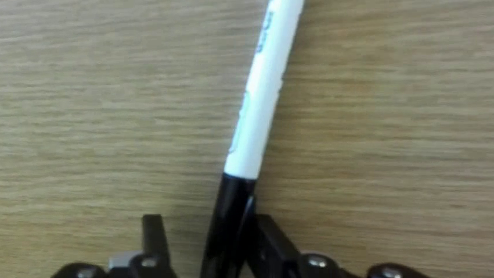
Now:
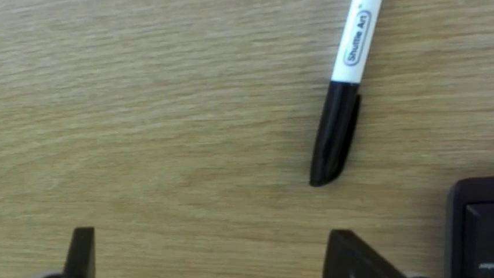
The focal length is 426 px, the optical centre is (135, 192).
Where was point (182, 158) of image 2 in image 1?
[69, 250]
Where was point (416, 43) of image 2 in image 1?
[350, 142]
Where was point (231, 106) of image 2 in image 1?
[129, 194]
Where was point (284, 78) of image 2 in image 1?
[192, 166]
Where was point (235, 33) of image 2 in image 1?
[135, 106]
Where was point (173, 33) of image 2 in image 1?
[62, 98]
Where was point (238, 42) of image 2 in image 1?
[139, 117]
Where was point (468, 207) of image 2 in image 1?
out of view
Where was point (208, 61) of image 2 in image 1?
[103, 136]
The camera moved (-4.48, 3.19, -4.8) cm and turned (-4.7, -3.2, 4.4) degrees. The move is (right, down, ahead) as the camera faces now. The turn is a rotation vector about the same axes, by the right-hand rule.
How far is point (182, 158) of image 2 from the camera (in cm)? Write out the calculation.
Match in image 1: (69, 250)
Lens distortion: small
Corrected for the turn = (69, 250) rotated by (4.7, 3.2, -4.4) degrees = (97, 218)
Shift in x = 97 - 182 = -85 px
Pixels from centre = 97 - 135 = -38 px
Depth = (focal length * move right - pixels from centre * move ahead) / shift = (426 * (-4.48) - (-38) * (-4.8)) / (-85) = (-1908.48 - 182.4) / (-85) = -2090.88 / (-85) = 24.6 cm
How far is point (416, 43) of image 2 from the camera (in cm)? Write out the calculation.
Match in image 1: (350, 142)
Lens distortion: small
Corrected for the turn = (350, 142) rotated by (4.7, 3.2, -4.4) degrees = (378, 86)
Shift in y = 86 - 43 = 43 px
Pixels from centre = 86 - 192 = -106 px
Depth = (focal length * move down - pixels from centre * move ahead) / shift = (426 * 3.19 - (-106) * (-4.8)) / 43 = (1358.94 - 508.8) / 43 = 850.14 / 43 = 19.8 cm
